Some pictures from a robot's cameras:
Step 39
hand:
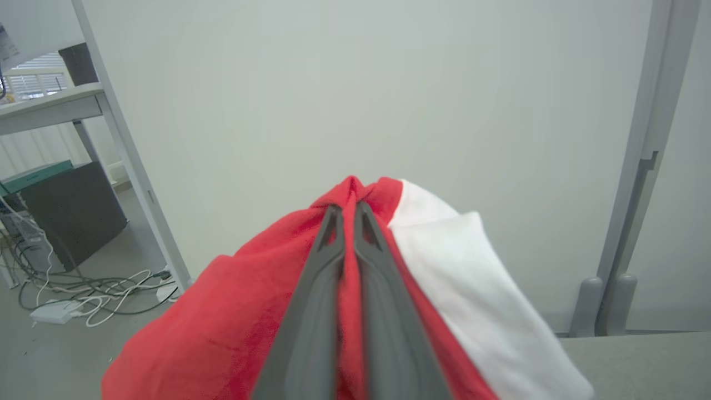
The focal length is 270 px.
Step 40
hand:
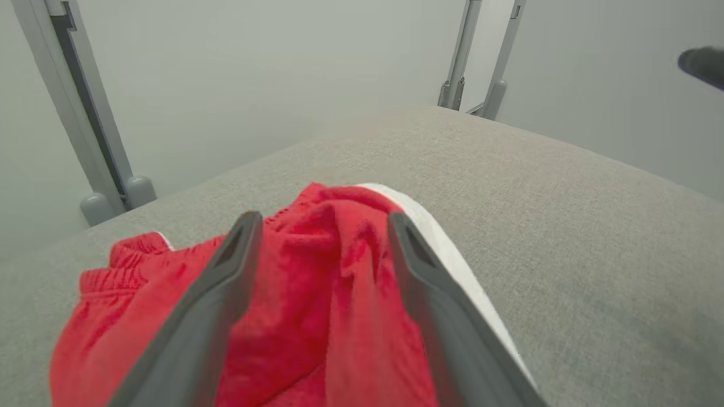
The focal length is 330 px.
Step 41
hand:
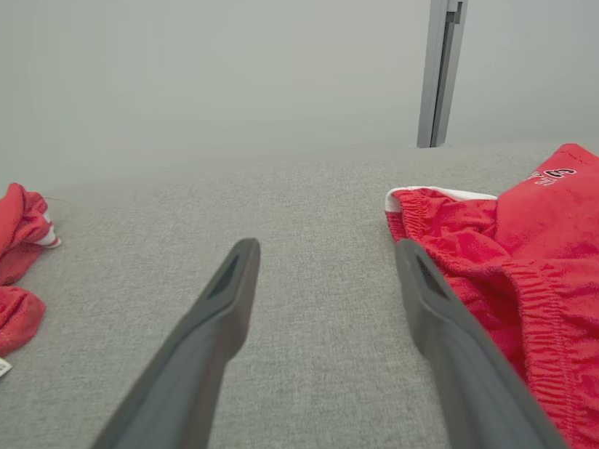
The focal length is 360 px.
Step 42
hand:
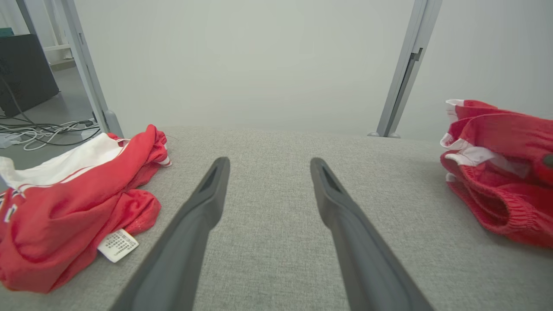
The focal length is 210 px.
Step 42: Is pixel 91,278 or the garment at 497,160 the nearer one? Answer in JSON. {"result": "pixel 91,278"}
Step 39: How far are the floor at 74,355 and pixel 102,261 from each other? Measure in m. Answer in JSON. {"result_m": 0.677}
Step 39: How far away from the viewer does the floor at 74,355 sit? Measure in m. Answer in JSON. {"result_m": 0.835}
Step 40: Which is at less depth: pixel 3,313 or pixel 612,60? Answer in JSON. {"result": "pixel 3,313"}
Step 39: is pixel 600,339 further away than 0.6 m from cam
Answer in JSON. {"result": false}
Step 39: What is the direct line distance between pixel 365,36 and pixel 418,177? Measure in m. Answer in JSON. {"result_m": 0.263}
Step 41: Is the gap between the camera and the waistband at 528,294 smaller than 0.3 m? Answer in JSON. {"result": true}
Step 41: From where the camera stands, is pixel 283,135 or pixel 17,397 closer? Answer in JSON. {"result": "pixel 17,397"}
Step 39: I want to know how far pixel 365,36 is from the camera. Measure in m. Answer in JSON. {"result_m": 0.443}
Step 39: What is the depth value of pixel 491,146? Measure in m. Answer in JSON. {"result_m": 0.480}
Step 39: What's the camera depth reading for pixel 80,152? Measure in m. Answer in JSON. {"result_m": 2.088}
